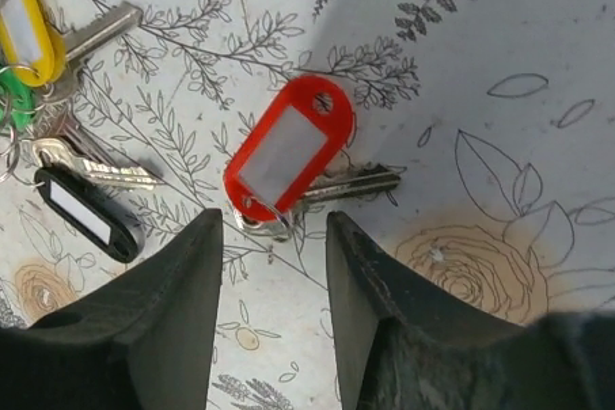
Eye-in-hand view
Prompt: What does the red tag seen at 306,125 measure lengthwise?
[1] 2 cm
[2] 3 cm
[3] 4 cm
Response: 3

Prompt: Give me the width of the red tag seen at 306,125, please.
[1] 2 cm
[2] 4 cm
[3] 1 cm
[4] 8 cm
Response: 1

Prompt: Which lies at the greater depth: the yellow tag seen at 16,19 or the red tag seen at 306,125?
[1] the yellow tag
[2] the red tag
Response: 1

